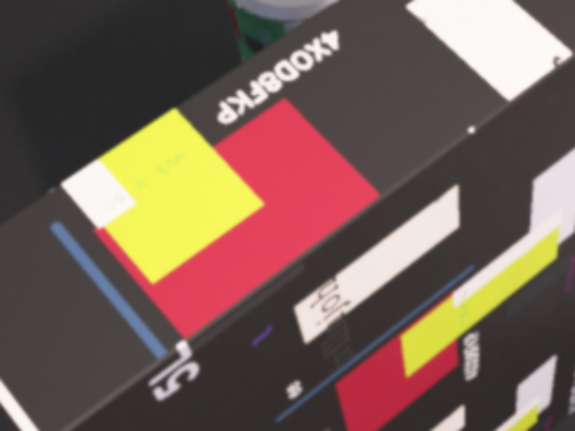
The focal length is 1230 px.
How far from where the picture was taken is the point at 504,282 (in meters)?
0.372

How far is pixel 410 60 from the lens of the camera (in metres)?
0.299

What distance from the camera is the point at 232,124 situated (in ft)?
0.973

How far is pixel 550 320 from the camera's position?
42.9 cm

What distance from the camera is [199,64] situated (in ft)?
2.213

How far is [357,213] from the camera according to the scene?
280 millimetres
